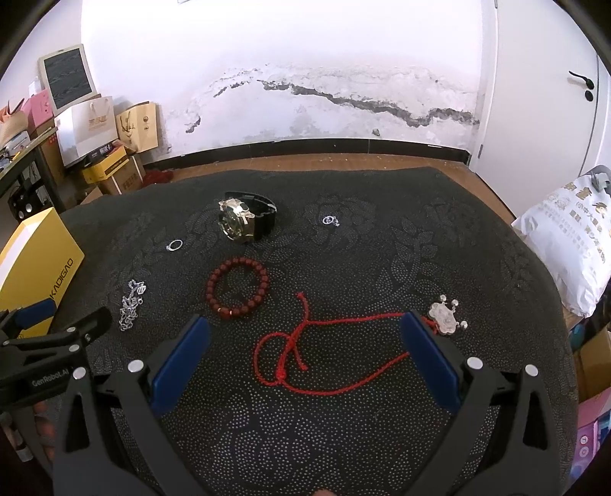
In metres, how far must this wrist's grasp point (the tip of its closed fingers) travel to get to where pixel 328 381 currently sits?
0.065

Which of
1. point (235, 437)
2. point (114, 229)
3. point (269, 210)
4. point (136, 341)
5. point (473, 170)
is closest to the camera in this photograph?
point (235, 437)

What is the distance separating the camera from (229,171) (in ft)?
1.292

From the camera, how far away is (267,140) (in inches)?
55.25

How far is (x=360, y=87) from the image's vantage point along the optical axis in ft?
3.746

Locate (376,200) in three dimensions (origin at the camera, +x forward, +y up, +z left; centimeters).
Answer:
(30.4, 6.7, -9.3)

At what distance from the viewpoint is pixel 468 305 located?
0.183 metres

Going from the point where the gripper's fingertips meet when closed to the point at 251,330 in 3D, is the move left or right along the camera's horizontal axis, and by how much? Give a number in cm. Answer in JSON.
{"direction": "left", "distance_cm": 4.7}

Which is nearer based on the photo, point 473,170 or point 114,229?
point 114,229

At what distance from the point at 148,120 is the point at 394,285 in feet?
5.590

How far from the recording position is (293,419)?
0.435 ft

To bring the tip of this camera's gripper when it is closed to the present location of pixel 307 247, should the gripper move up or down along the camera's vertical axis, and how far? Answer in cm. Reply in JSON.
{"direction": "up", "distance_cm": 3.9}

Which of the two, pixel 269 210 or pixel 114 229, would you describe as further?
pixel 114 229

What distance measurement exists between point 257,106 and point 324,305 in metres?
1.431

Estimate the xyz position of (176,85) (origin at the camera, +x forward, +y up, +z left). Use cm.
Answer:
(105.5, 106.6, 84.0)

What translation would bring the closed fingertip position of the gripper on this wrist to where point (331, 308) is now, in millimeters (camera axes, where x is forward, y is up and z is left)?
(67, -14, -19)

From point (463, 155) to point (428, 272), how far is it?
172.3cm

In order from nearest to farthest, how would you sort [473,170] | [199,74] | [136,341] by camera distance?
1. [136,341]
2. [199,74]
3. [473,170]

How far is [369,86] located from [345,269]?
139.5 cm

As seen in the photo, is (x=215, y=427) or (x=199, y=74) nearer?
(x=215, y=427)

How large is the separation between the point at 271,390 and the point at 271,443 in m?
0.042

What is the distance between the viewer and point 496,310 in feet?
0.569

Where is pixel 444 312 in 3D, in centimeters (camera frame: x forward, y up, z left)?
(17.5, -5.4, -12.0)

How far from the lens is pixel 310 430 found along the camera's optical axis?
126mm

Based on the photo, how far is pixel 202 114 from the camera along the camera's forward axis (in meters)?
1.236

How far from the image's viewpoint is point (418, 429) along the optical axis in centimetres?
11.7

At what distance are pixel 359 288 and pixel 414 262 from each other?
0.227ft
